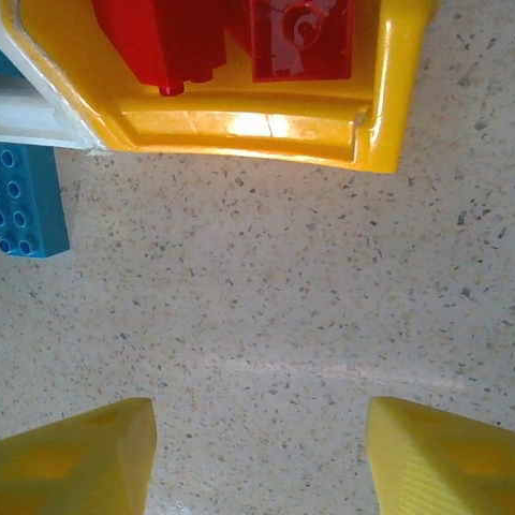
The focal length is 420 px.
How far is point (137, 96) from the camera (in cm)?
15.8
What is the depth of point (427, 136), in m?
0.166
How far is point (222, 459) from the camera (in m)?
0.257
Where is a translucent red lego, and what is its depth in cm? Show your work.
Position in the image: (170, 42)
Endpoints: (115, 48), (224, 48)
Size in pixels = 224 − 115 = 109 px
True size ≈ 3.9 cm
Depth = focal length × true size ÷ size in pixels = 420 × 3.9 ÷ 109 = 15.0 cm
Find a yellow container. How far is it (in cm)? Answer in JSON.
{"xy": [346, 123], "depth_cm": 13.4}
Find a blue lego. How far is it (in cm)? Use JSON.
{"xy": [0, 187], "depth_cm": 22.7}
